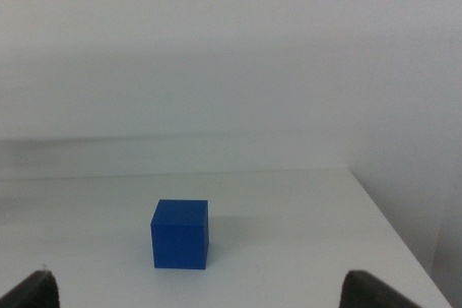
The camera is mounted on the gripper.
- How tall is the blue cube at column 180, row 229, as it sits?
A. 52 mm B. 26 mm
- A. 52 mm
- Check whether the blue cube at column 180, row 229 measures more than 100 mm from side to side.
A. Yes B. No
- B. No
